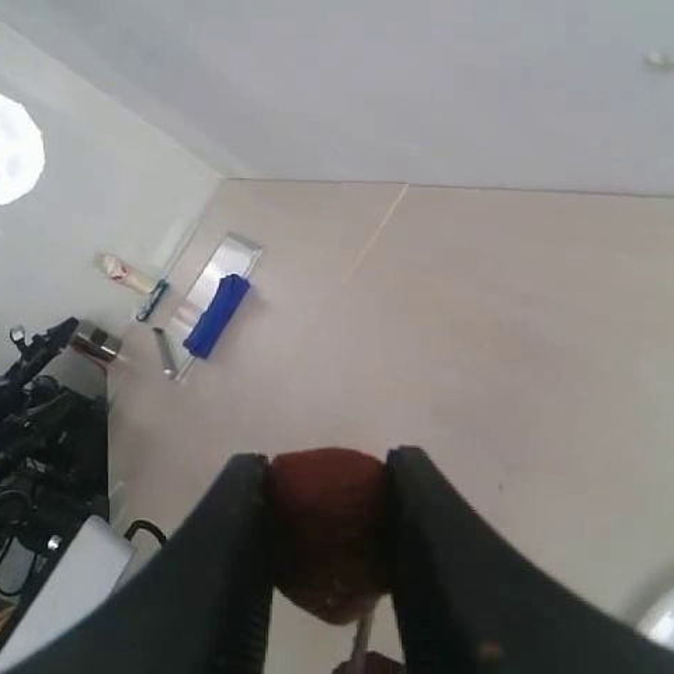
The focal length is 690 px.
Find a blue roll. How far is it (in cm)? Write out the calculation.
Pixel: (232, 288)
Edge pixels: (192, 354), (239, 276)
Size in the image = sqrt((239 - 192)**2 + (354 - 276)**2) = 91 px
Actual size ~ 16.2 cm
Distance from the camera = focal length * actual size / size in the image = 690 * 16.2 / 91 = 122.8 cm
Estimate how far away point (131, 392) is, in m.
1.581
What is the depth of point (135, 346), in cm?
184.5
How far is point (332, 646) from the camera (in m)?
0.516
